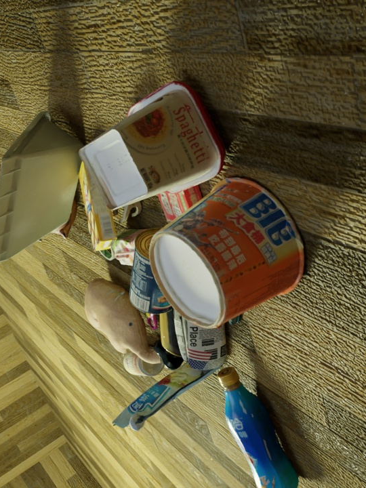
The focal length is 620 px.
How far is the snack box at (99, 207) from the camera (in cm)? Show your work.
Edges: (83, 161), (102, 251)
Actual size ≈ 15.2 cm
Apparent size = sqrt((102 - 83)^2 + (251 - 161)^2) = 92 px
Distance from the camera = focal length * actual size / apparent size = 620 * 15.2 / 92 = 102.4 cm
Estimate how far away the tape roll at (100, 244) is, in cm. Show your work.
Edges: (89, 228), (112, 260)
Actual size ≈ 7.5 cm
Apparent size = sqrt((112 - 89)^2 + (260 - 228)^2) = 39 px
Distance from the camera = focal length * actual size / apparent size = 620 * 7.5 / 39 = 119.2 cm
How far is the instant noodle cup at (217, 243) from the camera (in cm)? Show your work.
Edges: (163, 293), (290, 215)
Actual size ≈ 16.6 cm
Apparent size = sqrt((290 - 163)^2 + (293 - 215)^2) = 149 px
Distance from the camera = focal length * actual size / apparent size = 620 * 16.6 / 149 = 69.1 cm
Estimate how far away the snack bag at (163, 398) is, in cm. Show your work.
Edges: (113, 424), (218, 368)
Actual size ≈ 19.4 cm
Apparent size = sqrt((218 - 113)^2 + (424 - 368)^2) = 119 px
Distance from the camera = focal length * actual size / apparent size = 620 * 19.4 / 119 = 101.1 cm
